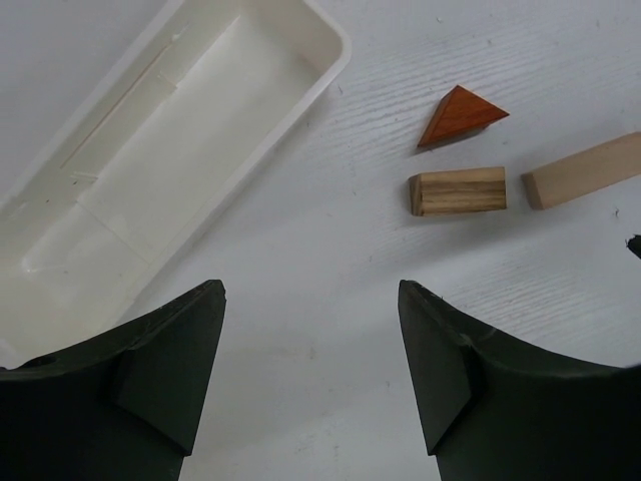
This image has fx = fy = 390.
Prompt: The triangle would fall on which page of a book spread, left or right, if the image is printed mirrored?
Response: left

Prompt: Rotating the image by a half turn, which half holds the long white plastic tray near (170, 150), left or right?
Response: right

